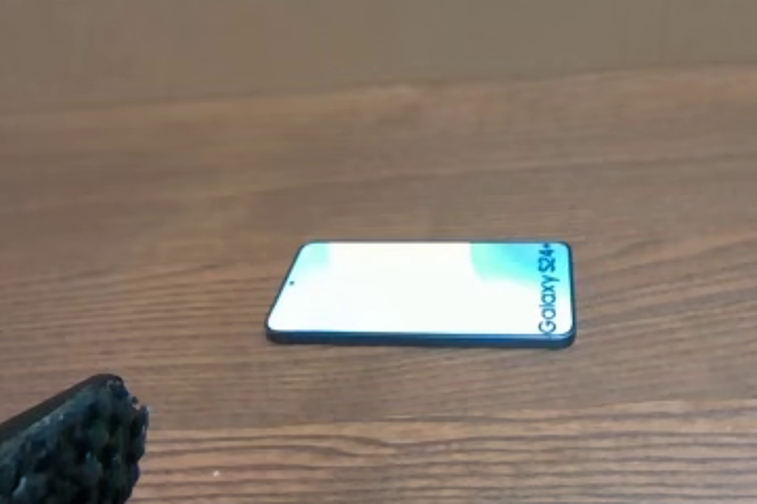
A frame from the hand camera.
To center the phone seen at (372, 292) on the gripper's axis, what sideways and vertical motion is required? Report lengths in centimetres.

left 5.3, down 14.9

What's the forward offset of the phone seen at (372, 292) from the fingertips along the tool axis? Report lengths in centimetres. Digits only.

23.2

